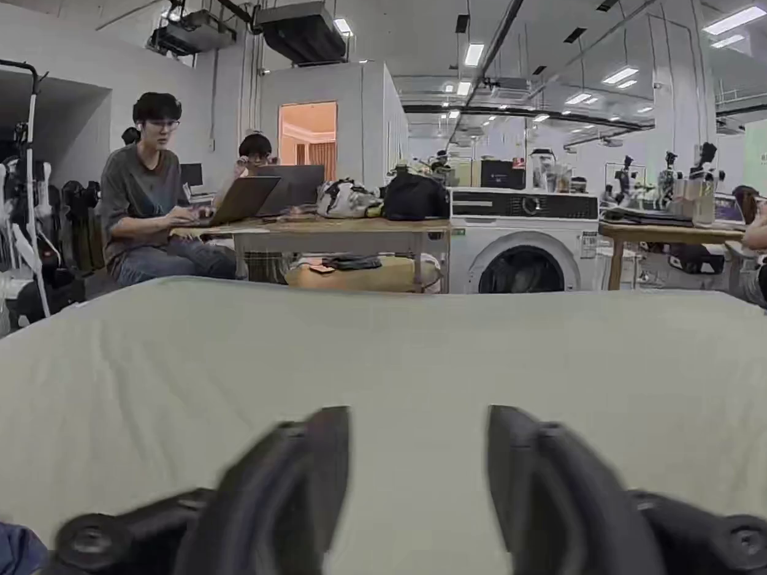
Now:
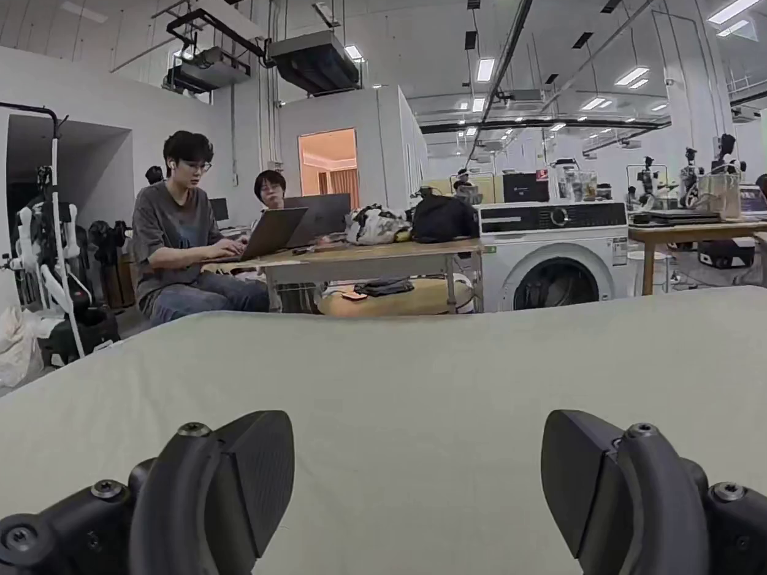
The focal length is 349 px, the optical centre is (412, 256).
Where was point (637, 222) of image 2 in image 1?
[608, 218]
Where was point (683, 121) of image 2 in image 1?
[667, 125]
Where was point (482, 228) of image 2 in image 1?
[453, 210]
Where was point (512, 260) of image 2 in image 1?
[481, 244]
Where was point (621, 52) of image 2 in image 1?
[612, 51]
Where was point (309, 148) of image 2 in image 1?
[290, 118]
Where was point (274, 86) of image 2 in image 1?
[259, 53]
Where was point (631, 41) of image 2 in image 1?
[623, 42]
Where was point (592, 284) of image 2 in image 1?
[559, 274]
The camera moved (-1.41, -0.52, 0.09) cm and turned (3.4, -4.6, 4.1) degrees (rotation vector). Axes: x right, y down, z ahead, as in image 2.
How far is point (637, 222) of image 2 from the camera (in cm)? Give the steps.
Same point in image 1: (608, 218)
Lens distortion: too large to triangulate
Depth by eye ≈ 123.4 cm
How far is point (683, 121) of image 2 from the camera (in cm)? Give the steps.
Same point in image 1: (667, 125)
Lens distortion: too large to triangulate
Depth by eye ≈ 472.4 cm
